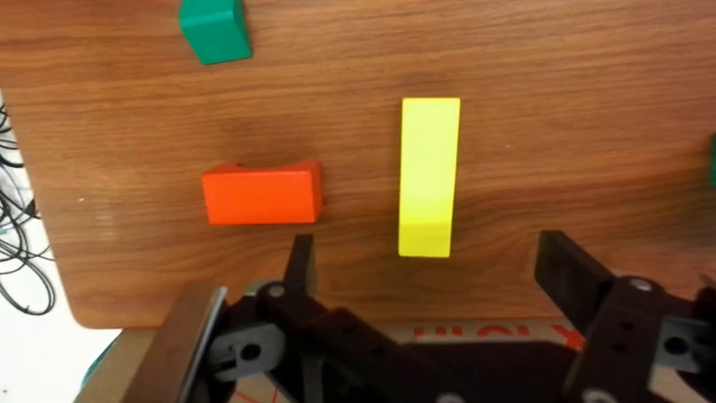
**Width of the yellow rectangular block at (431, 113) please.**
3.0 cm

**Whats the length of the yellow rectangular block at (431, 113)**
9.0 cm

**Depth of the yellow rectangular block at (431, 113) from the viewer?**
21.9 cm

